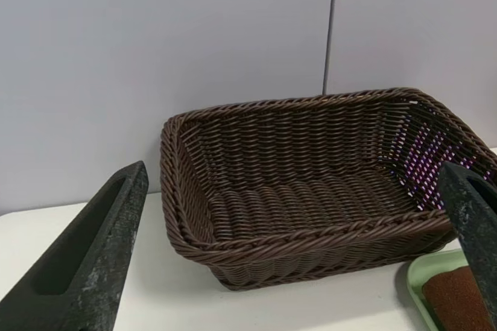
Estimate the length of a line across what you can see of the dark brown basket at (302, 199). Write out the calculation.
Physical size ≈ 19.0 cm
Opposite edges: (327, 95), (353, 271)
Apparent size = √((353 - 327)² + (271 - 95)²) = 178 px
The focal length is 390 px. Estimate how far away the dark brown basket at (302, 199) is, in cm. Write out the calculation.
Depth = focal length × physical size / apparent size = 390 × 19.0 / 178 = 41.6 cm
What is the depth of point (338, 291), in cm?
36.6
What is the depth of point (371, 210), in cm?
43.3
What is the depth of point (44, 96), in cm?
38.1
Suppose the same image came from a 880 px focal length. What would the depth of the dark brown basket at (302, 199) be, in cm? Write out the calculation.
Depth = focal length × physical size / apparent size = 880 × 19.0 / 178 = 93.9 cm
